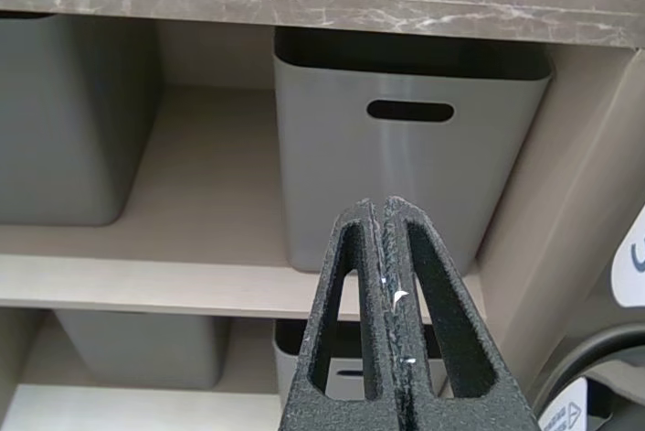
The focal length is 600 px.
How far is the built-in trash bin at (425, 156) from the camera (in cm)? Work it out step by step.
Actual span ≈ 23.1 cm
Endpoints: (280, 148), (514, 161)
Apparent span = √((514 − 280)² + (161 − 148)²) = 234 px
Depth = focal length × actual span / apparent span = 600 × 23.1 / 234 = 59.2 cm
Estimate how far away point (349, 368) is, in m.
0.806
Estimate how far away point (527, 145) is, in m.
0.585
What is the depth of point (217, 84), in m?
0.999
